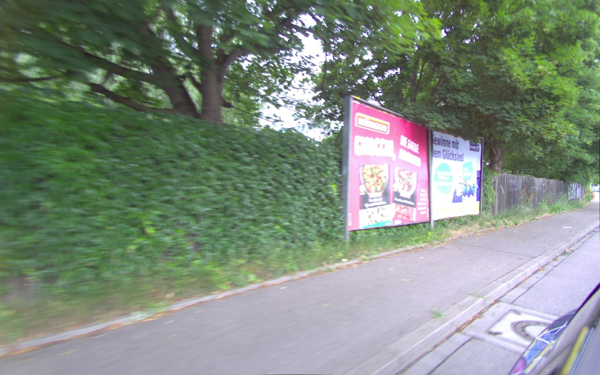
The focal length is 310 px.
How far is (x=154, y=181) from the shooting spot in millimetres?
3868

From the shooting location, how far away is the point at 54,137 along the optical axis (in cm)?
314

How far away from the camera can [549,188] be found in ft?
63.0

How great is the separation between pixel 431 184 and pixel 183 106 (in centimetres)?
675

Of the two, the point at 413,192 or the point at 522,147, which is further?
the point at 522,147

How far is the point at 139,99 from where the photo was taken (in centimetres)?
550

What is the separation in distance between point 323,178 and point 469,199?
6.86 meters

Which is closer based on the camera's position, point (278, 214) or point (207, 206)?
point (207, 206)

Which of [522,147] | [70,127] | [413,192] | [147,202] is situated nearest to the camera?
[70,127]

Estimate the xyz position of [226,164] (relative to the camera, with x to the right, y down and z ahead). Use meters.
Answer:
(-1.03, -0.28, 4.61)

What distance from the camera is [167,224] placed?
4011mm

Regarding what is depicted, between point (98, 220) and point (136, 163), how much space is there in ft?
2.54

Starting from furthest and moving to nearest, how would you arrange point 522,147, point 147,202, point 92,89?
point 522,147 > point 92,89 > point 147,202

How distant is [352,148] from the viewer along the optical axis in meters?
6.34

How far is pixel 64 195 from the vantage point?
3.24 m

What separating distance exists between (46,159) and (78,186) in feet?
1.25

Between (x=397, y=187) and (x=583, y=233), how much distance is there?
6.76 metres

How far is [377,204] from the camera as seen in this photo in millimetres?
6977

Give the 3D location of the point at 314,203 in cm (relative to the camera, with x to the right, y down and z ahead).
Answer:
(35, 35, 577)

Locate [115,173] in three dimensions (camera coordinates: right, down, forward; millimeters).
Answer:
(-2131, -120, 3659)

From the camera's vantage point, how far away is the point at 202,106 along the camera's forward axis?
5513mm

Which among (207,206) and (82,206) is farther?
(207,206)

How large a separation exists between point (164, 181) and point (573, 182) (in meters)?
30.6
